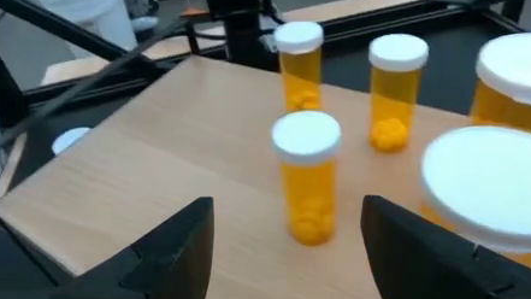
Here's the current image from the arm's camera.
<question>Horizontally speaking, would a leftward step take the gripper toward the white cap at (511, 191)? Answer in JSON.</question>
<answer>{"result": false}</answer>
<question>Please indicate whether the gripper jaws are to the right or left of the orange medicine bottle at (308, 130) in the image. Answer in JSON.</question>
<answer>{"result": "left"}</answer>
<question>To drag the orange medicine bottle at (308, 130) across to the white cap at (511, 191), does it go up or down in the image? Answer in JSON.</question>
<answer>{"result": "down"}</answer>
